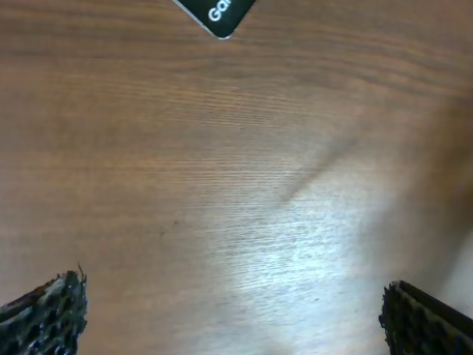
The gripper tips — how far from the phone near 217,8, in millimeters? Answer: Close to 163 mm.
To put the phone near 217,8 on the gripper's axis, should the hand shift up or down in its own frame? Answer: You'd move up.
